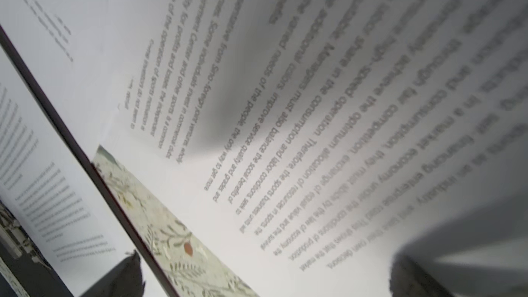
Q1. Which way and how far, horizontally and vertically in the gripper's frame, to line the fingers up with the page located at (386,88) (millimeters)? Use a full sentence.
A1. Aligning the claw with the page located at (386,88) in the end effector's frame takes 35 mm to the right and 63 mm up.

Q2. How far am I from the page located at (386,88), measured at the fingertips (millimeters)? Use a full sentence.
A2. The page located at (386,88) sits 73 mm from the gripper's fingertips.

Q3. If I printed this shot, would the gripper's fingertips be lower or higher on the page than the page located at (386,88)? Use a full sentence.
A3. The gripper's fingertips are lower in the shot.

